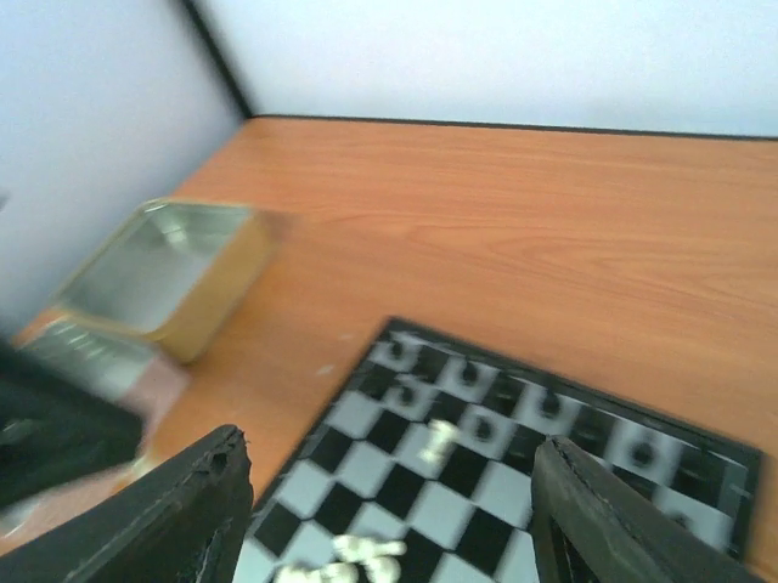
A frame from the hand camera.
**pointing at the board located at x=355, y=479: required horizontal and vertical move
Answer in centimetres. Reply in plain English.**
Translate 2.7 cm to the left and 20.2 cm down.

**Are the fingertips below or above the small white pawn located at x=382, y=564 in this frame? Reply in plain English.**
In the frame, the fingertips are above the small white pawn located at x=382, y=564.

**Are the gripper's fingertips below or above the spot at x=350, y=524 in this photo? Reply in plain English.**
The gripper's fingertips appear above the spot at x=350, y=524 in the photo.

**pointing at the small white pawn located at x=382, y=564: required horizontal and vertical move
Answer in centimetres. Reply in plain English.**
Translate 0.7 cm to the left and 21.2 cm down.

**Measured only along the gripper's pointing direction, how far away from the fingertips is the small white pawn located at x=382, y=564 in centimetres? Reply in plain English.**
About 11.0 cm.

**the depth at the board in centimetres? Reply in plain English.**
The depth is 33.6 cm.

